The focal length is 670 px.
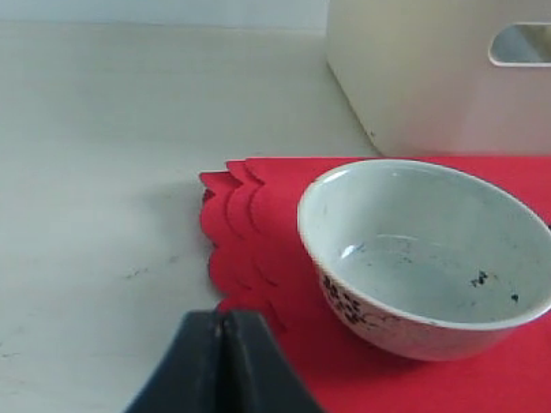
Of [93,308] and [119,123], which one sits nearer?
[93,308]

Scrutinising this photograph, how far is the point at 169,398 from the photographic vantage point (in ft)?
0.28

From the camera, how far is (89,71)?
554 millimetres

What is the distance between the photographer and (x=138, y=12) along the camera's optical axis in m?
0.64

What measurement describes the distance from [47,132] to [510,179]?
0.32 metres

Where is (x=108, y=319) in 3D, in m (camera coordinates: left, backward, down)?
(0.085, -0.340, 0.058)

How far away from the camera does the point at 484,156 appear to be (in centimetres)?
45.7

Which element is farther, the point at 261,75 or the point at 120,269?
the point at 261,75

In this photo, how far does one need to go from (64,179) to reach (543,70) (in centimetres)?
30.3

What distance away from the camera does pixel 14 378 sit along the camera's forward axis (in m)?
0.31

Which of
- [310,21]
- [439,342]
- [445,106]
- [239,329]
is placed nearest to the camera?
[239,329]

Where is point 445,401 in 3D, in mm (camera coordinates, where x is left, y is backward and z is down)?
(-74, -309, 86)

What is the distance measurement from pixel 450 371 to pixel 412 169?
0.336ft

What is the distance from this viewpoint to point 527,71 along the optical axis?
412 mm

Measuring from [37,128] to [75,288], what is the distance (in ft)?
0.57

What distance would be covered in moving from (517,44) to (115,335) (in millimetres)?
351

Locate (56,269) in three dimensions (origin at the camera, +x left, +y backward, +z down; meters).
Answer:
(0.121, -0.366, 0.035)

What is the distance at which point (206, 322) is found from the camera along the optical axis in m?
0.11

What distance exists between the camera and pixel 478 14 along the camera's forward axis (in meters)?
0.39

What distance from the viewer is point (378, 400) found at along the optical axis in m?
0.31

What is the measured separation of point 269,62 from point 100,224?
0.823ft

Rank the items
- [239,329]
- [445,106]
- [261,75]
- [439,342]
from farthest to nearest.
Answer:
[261,75], [445,106], [439,342], [239,329]

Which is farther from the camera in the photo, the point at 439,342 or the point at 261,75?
the point at 261,75
